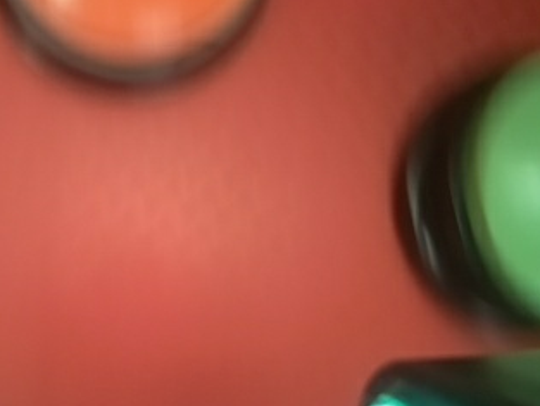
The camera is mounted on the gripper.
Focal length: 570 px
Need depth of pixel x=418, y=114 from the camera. Somewhere near 0.199 metres.
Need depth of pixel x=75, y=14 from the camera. Somewhere near 0.141 metres.
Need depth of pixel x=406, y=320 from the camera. Somewhere near 0.191 metres.
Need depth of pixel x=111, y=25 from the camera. Somewhere near 0.144 metres.
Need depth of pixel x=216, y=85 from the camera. Somewhere near 0.186 metres.
